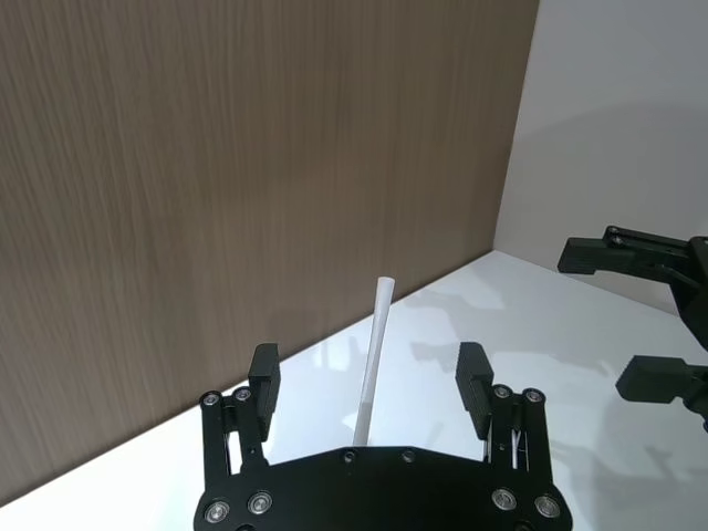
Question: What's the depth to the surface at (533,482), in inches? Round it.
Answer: 5 in

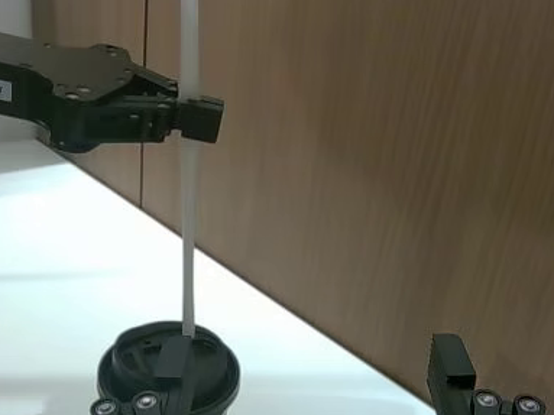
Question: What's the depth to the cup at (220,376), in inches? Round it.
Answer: 14 in

